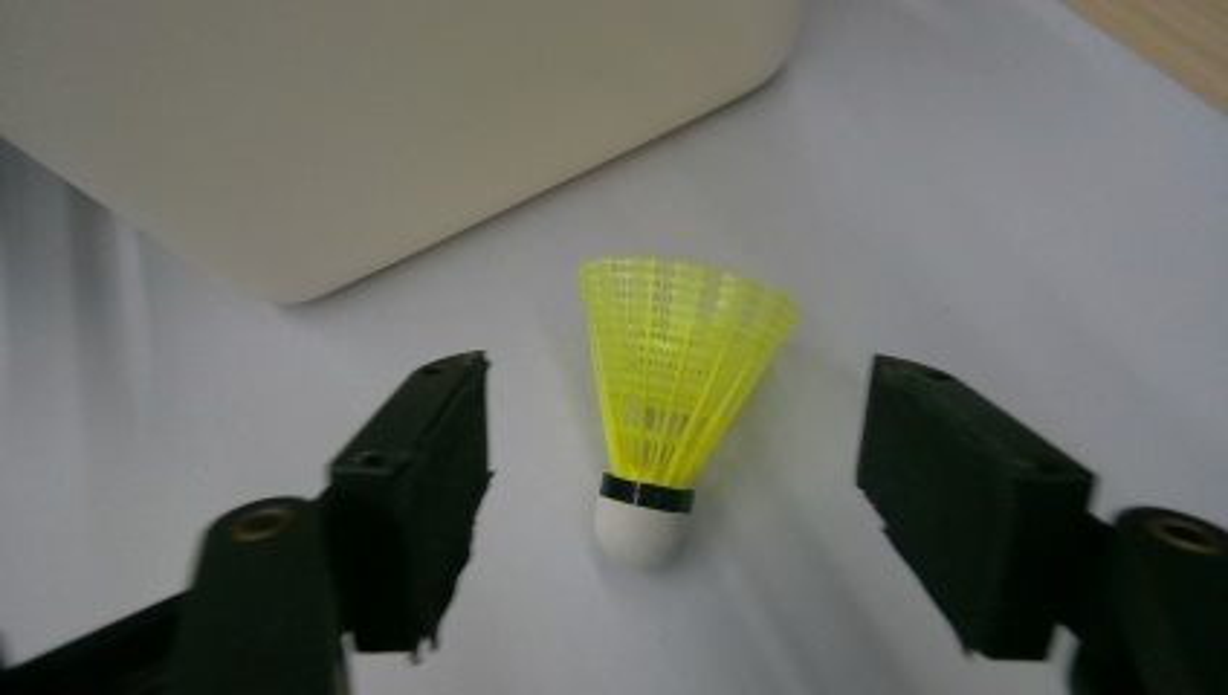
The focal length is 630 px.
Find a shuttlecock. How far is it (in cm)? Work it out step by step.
Pixel: (687, 325)
Edges: (689, 264), (689, 508)
Size in pixels = 508 − 264 = 244 px
True size ≈ 6.6 cm
Distance from the camera = focal length × true size ÷ size in pixels = 630 × 6.6 ÷ 244 = 17.0 cm
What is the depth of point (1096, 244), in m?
0.210
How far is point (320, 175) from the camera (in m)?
0.186
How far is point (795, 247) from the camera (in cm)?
22.5
